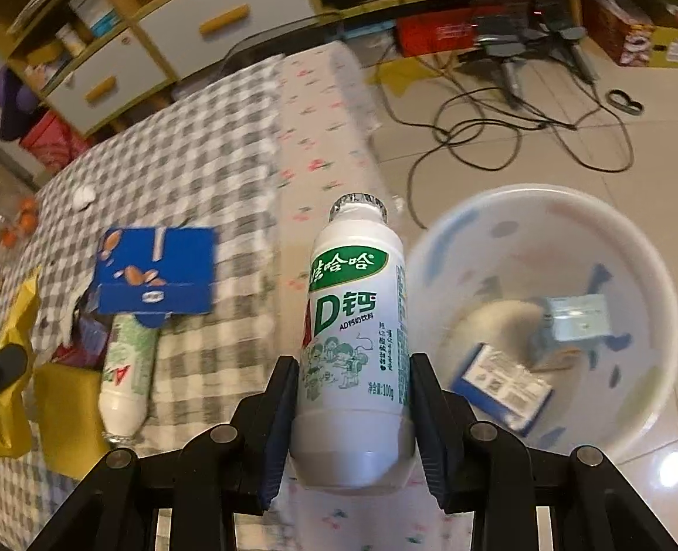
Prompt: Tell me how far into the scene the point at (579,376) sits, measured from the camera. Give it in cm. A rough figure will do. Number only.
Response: 28

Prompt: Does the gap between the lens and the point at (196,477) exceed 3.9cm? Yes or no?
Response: yes

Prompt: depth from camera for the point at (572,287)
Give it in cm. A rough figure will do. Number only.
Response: 27

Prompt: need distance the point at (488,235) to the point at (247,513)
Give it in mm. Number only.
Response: 239

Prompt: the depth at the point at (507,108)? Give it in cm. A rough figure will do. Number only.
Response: 63

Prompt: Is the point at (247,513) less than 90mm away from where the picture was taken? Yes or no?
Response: yes

